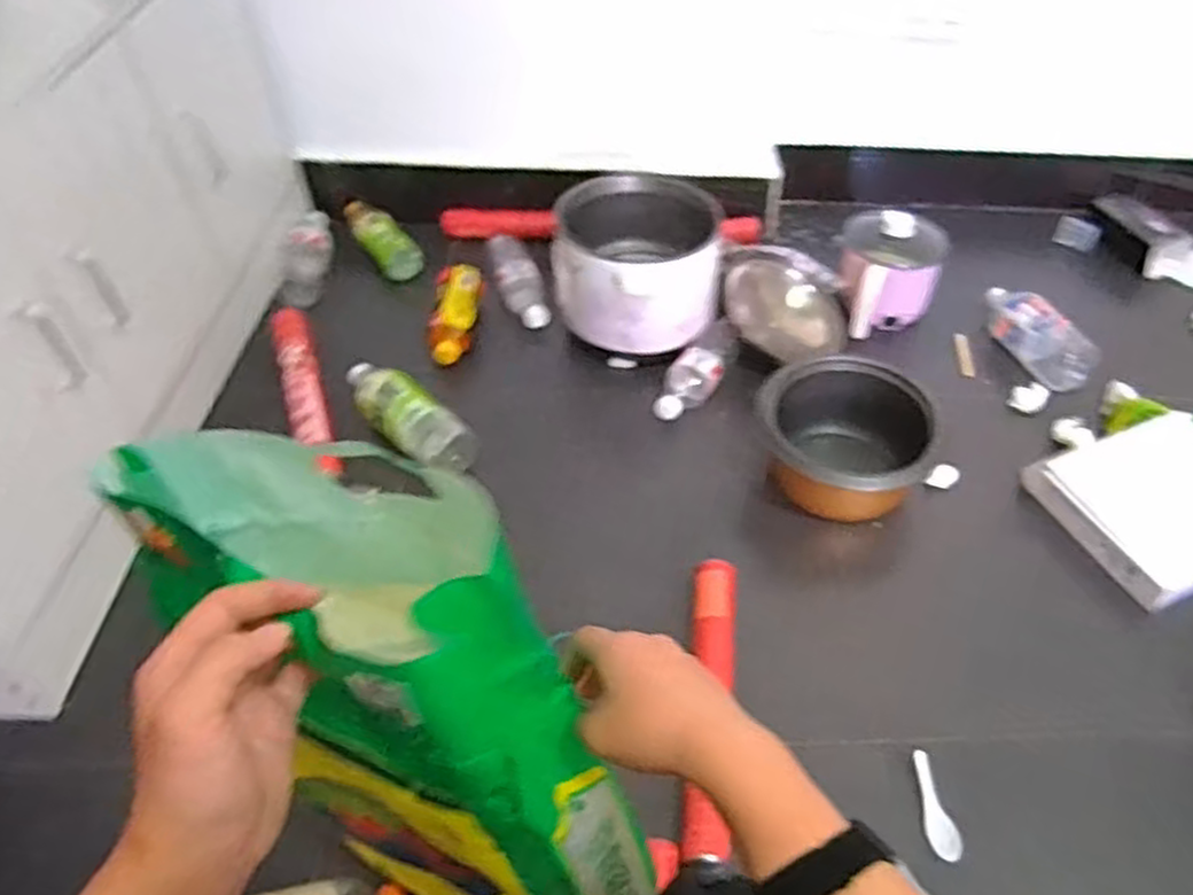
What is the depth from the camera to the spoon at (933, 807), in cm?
90.5
